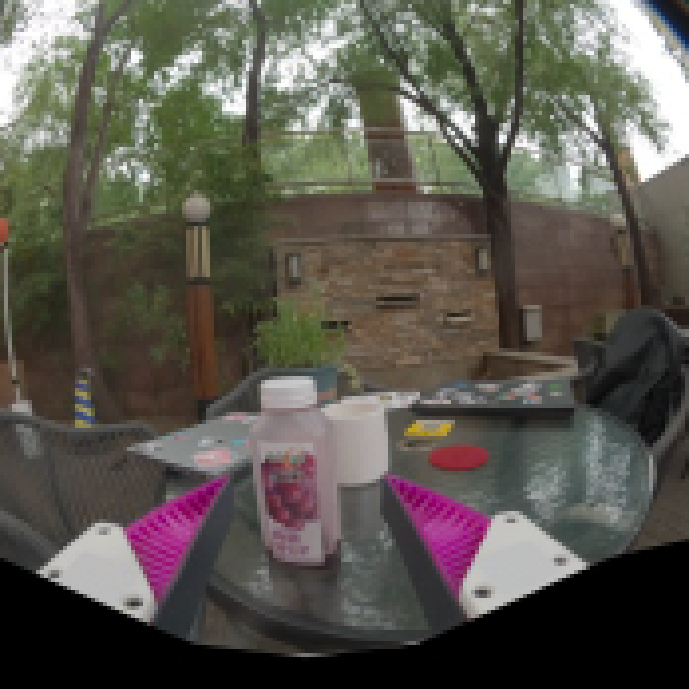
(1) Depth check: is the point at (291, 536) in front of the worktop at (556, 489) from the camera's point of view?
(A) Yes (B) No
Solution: (A)
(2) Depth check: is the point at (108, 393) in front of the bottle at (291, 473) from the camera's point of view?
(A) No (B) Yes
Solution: (A)
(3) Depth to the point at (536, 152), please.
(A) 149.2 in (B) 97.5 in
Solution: (A)
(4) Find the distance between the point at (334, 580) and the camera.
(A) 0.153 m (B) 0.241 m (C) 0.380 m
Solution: (B)
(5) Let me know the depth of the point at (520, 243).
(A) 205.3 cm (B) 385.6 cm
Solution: (B)
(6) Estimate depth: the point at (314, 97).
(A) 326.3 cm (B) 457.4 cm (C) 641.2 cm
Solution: (A)
